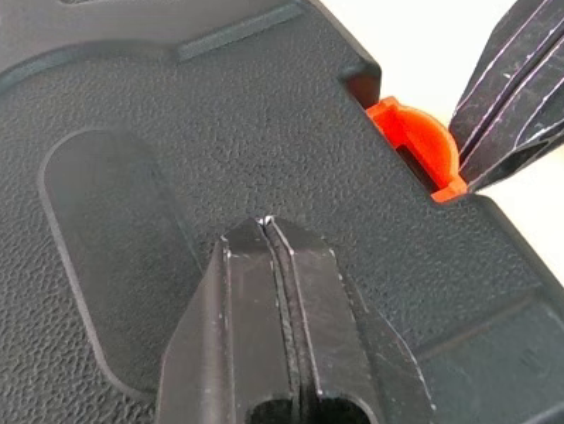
Please report the distance between the lens and the point at x=332, y=151. -> about 11.5 centimetres
Estimate the distance that separates the point at x=161, y=178 and the point at x=332, y=151. -> about 3.5 centimetres
What's the camera's distance to the point at x=287, y=163? -> about 11.3 centimetres
Could you tell me how far apart the point at x=287, y=163 and the point at x=542, y=118 really are? -> about 5.5 centimetres
Which lies at the greater depth: the point at x=542, y=118 or the point at x=7, y=245? -> the point at x=542, y=118
How far off is the point at x=7, y=245 from the point at x=175, y=291? -> about 3.4 centimetres
the depth at the point at x=69, y=419? -> about 8.8 centimetres
depth of the point at x=161, y=178 -> about 11.0 centimetres
